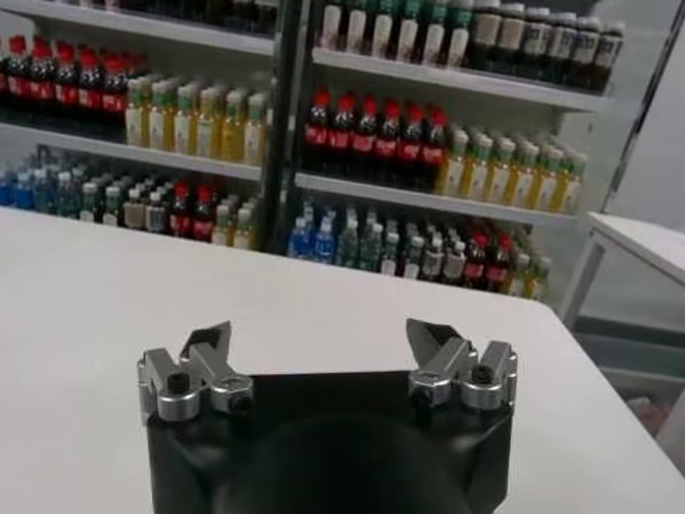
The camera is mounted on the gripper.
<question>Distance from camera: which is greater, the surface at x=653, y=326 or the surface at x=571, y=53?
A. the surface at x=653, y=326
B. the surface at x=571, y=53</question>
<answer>A</answer>
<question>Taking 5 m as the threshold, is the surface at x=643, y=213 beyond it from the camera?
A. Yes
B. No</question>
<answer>B</answer>
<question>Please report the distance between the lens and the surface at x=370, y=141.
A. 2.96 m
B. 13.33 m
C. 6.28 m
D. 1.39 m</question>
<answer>D</answer>
